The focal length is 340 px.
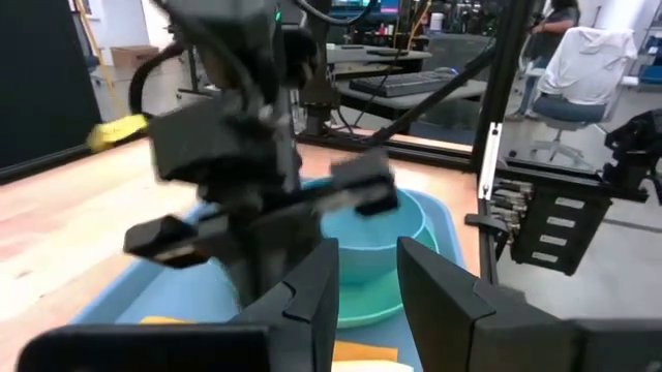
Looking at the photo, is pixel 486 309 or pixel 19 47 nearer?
pixel 486 309

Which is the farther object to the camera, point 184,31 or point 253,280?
point 253,280

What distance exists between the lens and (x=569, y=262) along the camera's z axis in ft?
2.143

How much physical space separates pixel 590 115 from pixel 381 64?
2.372 metres

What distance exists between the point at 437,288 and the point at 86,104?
314.6 cm

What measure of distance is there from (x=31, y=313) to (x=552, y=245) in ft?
2.596

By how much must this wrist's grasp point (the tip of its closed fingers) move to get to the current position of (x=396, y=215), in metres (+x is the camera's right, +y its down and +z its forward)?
(0.059, 0.009, 0.260)

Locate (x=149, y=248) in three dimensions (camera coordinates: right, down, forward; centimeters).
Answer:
(-12.1, 3.9, 21.8)

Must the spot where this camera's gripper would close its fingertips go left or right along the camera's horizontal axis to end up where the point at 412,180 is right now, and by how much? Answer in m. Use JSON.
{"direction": "right", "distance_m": 0.135}

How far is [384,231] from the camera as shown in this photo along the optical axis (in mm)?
370

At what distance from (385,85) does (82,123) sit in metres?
2.556

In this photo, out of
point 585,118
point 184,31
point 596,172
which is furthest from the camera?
point 585,118

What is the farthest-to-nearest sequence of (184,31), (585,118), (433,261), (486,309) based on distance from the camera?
(585,118), (184,31), (433,261), (486,309)

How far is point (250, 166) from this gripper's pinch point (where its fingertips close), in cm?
10.2

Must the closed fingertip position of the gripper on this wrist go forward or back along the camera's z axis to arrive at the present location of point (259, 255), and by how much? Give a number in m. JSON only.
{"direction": "forward", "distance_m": 0.094}

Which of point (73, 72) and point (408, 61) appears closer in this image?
point (408, 61)

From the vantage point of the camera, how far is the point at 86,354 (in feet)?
0.121

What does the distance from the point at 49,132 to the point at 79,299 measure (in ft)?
8.544

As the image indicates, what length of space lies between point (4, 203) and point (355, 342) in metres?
0.545

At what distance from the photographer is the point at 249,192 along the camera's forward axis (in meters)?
0.201

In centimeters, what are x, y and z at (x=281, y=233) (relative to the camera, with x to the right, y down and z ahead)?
(-3.1, 2.6, 20.1)

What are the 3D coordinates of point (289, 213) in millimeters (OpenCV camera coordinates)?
(-27, 14, 199)

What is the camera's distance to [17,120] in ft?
6.711

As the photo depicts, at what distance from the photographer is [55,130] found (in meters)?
2.293

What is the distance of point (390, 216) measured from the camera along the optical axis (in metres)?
0.370

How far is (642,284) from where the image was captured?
5.166 feet

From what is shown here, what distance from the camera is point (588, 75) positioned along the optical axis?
2633 mm
